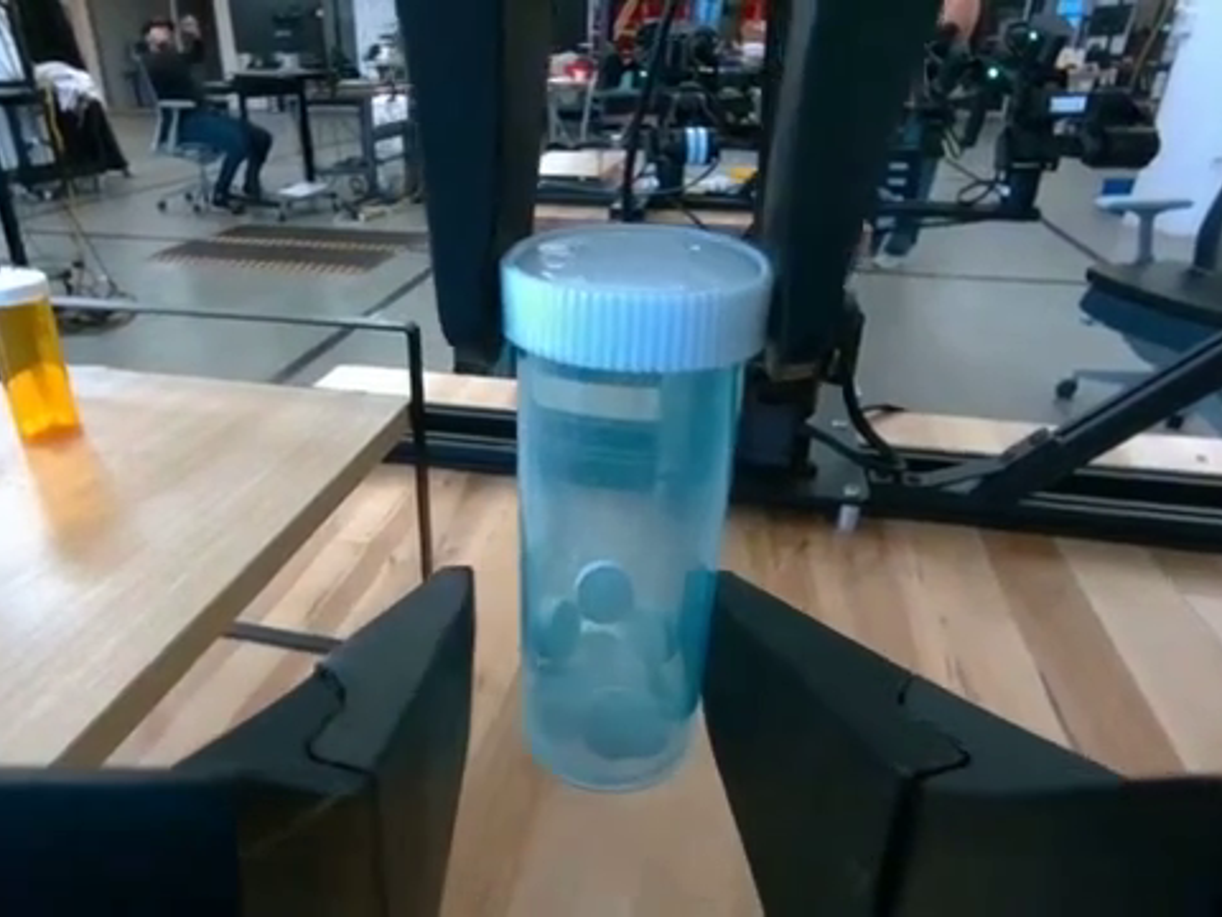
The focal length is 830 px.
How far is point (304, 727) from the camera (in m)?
0.064
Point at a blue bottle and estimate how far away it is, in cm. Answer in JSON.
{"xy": [637, 301], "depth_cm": 7.5}
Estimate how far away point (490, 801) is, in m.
0.341
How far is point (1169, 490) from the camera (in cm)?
52.0
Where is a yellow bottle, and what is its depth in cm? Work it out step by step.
Location: (11, 301)
Endpoints: (1, 270), (56, 437)
Size in pixels = √((56 - 1)² + (437 - 270)²) = 176 px
Real size ≈ 6.5 cm
Depth = focal length × real size / size in pixels = 830 × 6.5 / 176 = 30.7 cm
